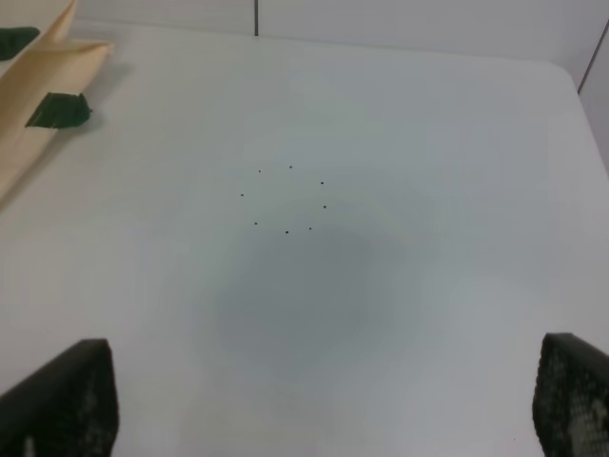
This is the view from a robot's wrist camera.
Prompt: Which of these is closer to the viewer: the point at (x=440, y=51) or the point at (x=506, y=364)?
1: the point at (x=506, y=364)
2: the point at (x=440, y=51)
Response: 1: the point at (x=506, y=364)

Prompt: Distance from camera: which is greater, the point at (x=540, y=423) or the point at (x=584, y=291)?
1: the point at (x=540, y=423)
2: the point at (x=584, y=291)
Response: 2: the point at (x=584, y=291)

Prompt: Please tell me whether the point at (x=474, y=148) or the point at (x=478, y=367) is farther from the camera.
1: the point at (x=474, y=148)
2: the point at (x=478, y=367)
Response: 1: the point at (x=474, y=148)

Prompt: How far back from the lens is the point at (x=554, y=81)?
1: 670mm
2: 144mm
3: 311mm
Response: 1: 670mm

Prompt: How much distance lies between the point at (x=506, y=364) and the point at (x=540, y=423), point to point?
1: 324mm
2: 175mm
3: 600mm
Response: 1: 324mm

